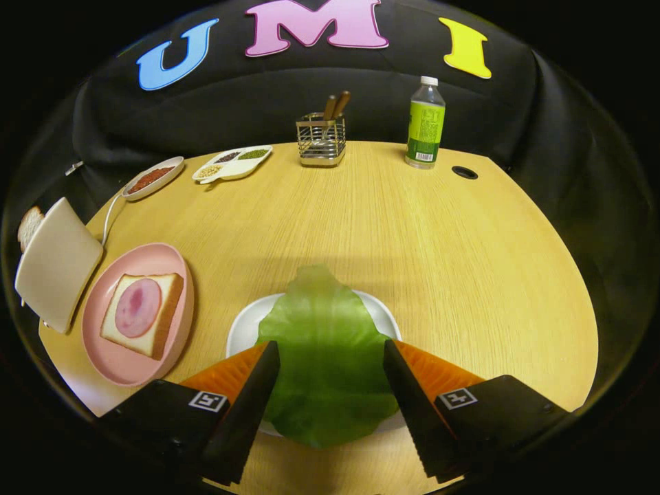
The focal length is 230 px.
Input: In this picture, how far from the camera is the surface at (278, 190)? Tell me briefly.
Output: Around 34.7 centimetres.
Input: What's the difference between how far the surface at (475, 333) is and how far the surface at (307, 423) is from the camera? Tell me briefly.
Output: 5.2 centimetres behind.
Input: How far off is the surface at (174, 300) from whoever took this picture? Tell me briefly.
Output: About 18.5 centimetres.
Input: How far away from the viewer does the surface at (329, 423) sit? Tell me briefly.
Output: 10.4 centimetres.
Input: What's the as-the-crow-flies distance from the surface at (174, 300) to the surface at (278, 190)? Tell me briefly.
Output: Straight line: 24.3 centimetres.
